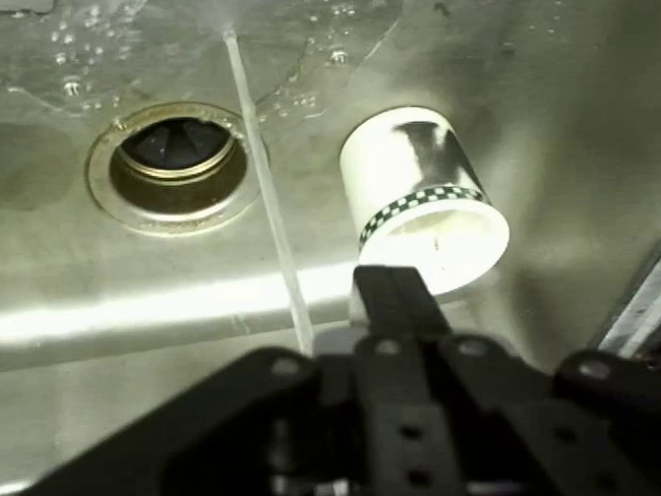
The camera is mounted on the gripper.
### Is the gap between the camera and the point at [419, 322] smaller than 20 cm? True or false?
true

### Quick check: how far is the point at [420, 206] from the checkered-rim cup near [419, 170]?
about 2.9 cm

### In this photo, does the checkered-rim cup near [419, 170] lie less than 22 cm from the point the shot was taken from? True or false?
false

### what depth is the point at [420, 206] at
about 38.3 cm

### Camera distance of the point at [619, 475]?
about 9.2 cm

